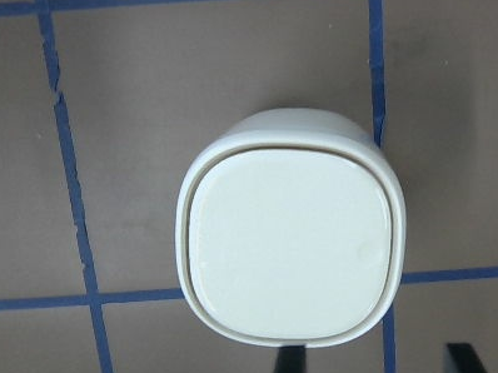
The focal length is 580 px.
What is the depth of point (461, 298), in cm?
48.3
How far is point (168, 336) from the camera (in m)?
0.489
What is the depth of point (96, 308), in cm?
48.2
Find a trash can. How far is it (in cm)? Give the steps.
Pixel: (292, 252)
Endpoints: (175, 229), (406, 229)
Span in pixels = 406 - 175 = 231 px
True span ~ 12.9 cm
Distance = focal length * true span / span in pixels = 580 * 12.9 / 231 = 32.4 cm
